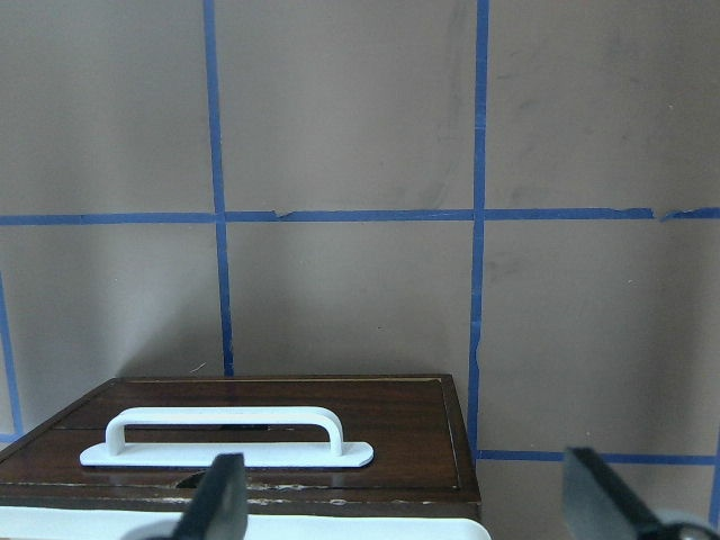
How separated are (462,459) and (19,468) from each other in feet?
1.019

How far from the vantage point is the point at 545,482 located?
0.517m

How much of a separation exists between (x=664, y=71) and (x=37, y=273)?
619 mm

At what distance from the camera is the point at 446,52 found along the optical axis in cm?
45.4

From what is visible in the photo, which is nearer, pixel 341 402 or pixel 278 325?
pixel 341 402

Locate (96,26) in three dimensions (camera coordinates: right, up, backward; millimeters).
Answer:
(-249, 222, -477)

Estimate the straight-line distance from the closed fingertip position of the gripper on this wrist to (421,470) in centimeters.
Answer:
19.8

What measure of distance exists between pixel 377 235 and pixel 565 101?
202 mm

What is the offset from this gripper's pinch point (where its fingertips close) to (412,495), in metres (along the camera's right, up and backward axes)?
(0.017, -0.078, -0.154)

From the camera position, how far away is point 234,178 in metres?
0.491

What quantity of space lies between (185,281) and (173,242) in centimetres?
4.0

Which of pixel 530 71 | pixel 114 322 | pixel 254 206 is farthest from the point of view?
pixel 114 322

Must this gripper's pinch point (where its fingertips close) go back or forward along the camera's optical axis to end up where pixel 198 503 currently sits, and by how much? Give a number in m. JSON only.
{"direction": "back", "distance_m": 0.043}

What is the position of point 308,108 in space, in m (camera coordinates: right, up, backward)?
(-0.052, 0.144, -0.473)

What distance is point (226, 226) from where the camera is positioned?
500 millimetres

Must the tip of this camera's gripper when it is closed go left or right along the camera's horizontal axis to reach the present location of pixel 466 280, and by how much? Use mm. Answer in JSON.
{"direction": "right", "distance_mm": 83}

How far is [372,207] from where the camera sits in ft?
1.589

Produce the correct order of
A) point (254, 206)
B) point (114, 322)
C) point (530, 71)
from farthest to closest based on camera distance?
point (114, 322) > point (254, 206) > point (530, 71)

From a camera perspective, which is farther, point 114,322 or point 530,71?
point 114,322

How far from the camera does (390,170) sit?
47.7 cm

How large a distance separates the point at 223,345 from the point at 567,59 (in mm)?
415

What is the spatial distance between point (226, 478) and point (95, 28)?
49.2 cm

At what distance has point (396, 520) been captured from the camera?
0.305 metres

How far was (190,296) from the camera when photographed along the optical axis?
51.6 cm

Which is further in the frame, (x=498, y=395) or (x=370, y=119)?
(x=498, y=395)

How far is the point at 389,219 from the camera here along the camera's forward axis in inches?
19.09

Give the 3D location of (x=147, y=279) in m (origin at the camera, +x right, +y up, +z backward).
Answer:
(-0.217, -0.013, -0.516)
